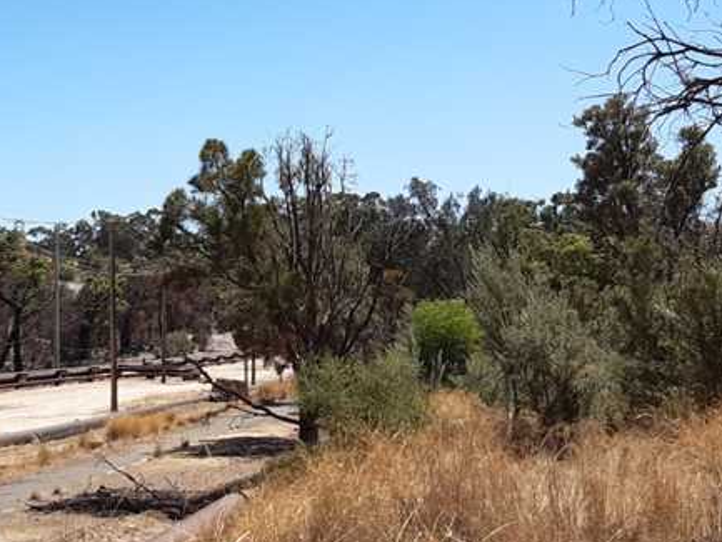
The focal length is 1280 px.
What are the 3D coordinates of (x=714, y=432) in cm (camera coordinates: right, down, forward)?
(340, 156, 1276)

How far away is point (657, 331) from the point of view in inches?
711

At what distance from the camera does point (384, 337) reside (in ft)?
96.6

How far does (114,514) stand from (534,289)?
22.2 feet

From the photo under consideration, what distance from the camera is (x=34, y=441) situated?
28.7 m

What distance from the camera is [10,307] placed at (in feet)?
240

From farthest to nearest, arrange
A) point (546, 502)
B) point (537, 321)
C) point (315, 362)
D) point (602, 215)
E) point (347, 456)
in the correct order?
point (602, 215)
point (315, 362)
point (537, 321)
point (347, 456)
point (546, 502)

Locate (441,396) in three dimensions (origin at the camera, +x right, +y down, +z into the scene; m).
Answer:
(1.33, 2.10, 21.70)

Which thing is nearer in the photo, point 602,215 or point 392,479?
point 392,479

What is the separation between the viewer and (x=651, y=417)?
16190 mm

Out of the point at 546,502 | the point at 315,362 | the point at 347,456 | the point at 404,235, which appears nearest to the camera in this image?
the point at 546,502

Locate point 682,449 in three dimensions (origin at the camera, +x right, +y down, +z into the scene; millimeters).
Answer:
(2836, 1581, 11666)

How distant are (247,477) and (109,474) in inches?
151

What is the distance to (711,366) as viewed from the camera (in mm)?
16948

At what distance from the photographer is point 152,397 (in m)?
48.4

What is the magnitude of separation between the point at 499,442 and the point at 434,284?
50805mm

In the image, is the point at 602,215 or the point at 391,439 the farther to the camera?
the point at 602,215

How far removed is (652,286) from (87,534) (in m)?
9.40

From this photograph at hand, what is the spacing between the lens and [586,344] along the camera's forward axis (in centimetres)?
1652

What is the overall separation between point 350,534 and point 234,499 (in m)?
6.13

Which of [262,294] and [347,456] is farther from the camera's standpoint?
[262,294]

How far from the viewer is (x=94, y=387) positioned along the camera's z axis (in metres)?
57.7

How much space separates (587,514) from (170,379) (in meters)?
59.0
